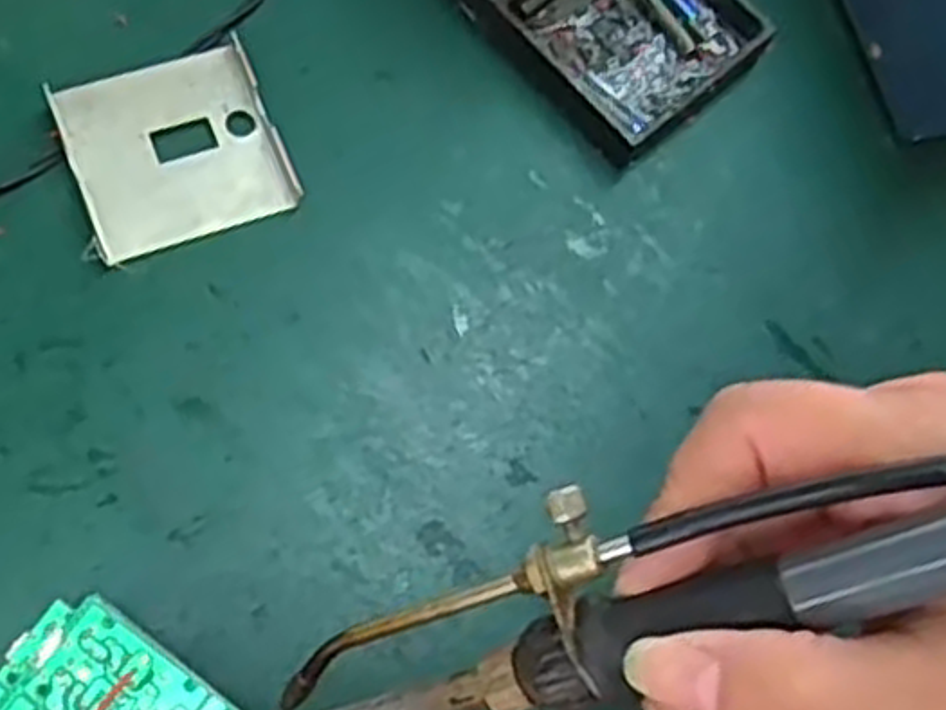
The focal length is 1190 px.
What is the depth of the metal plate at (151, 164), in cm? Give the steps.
Edge pixels: (73, 179), (269, 116)
Physical size: about 6.9 cm
Apparent size = sqrt((269 - 73)^2 + (179 - 116)^2) = 206 px
Distance from the camera = focal length * physical size / apparent size = 1190 * 6.9 / 206 = 39.9 cm
